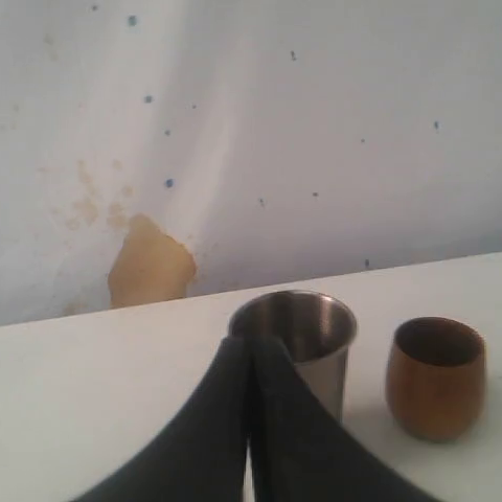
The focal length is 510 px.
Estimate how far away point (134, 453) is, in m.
0.444
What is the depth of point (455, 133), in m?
0.675
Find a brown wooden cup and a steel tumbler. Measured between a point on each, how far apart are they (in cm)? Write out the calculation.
Brown wooden cup: pixel (434, 378), depth ≈ 38.4 cm
Steel tumbler: pixel (312, 339), depth ≈ 41.6 cm
Offset across the image ≈ 8.8 cm
Depth offset = 41.6 − 38.4 = 3.2 cm
Straight-line distance = √(offset across the image² + depth offset²) = √(8.8² + 3.2²) = 9.4 cm
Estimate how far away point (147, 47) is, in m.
0.591
